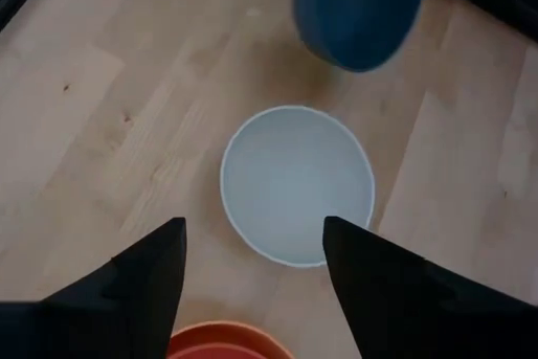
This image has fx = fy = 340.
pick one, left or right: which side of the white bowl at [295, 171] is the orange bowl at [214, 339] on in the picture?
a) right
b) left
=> b
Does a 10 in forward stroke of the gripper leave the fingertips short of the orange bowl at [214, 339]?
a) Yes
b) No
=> b
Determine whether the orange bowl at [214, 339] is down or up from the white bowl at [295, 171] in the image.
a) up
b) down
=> b
